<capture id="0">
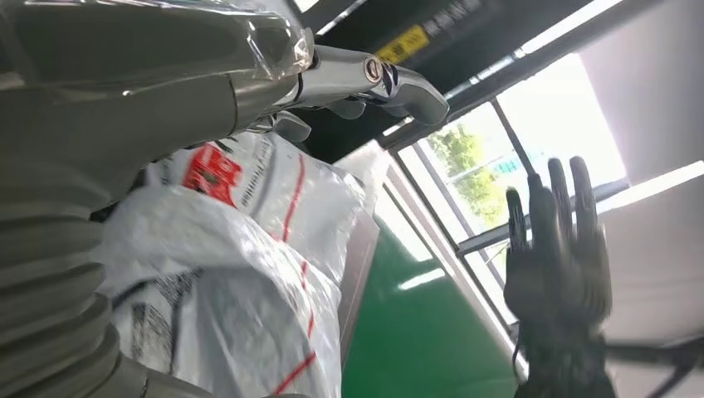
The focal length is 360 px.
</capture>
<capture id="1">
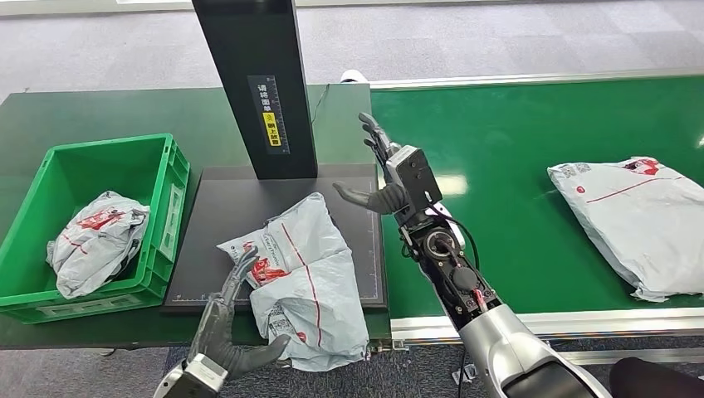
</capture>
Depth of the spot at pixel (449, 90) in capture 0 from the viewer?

16 inches

